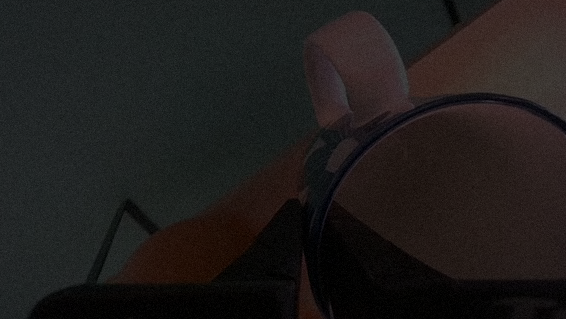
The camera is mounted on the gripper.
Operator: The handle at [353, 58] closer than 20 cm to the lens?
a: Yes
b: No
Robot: a: Yes
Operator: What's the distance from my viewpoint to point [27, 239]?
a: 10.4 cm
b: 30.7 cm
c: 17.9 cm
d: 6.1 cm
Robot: b: 30.7 cm
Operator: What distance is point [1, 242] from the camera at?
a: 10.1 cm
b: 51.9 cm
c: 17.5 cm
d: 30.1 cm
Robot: d: 30.1 cm
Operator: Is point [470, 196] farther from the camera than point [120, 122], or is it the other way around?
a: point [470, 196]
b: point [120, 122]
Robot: b: point [120, 122]
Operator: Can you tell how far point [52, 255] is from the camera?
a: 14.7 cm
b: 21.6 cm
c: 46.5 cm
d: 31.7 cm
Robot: d: 31.7 cm
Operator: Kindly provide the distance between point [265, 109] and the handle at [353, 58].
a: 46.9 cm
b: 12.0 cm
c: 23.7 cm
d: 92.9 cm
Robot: c: 23.7 cm
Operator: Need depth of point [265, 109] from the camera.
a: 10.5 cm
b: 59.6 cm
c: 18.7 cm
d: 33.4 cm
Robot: d: 33.4 cm
